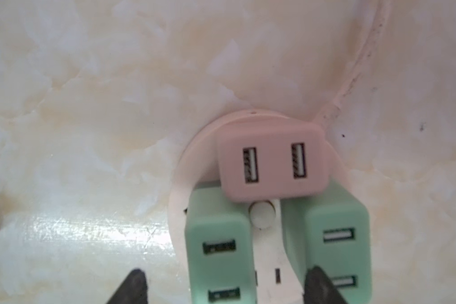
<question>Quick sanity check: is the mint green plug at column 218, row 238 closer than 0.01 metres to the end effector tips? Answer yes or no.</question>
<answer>no</answer>
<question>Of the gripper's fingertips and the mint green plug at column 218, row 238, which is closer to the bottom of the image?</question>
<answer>the gripper's fingertips</answer>
